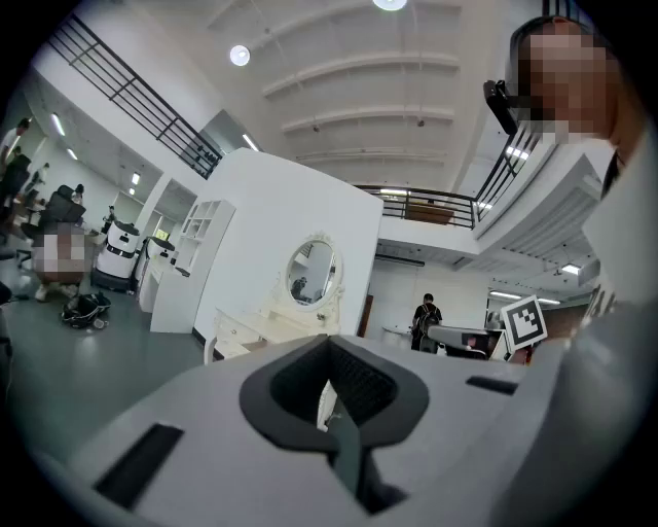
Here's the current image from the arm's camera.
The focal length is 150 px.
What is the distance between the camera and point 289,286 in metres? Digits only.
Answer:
1.35
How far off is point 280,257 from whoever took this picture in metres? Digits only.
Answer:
1.46
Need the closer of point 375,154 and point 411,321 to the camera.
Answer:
point 411,321
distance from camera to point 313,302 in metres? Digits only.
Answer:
1.24
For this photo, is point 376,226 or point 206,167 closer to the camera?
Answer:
point 376,226
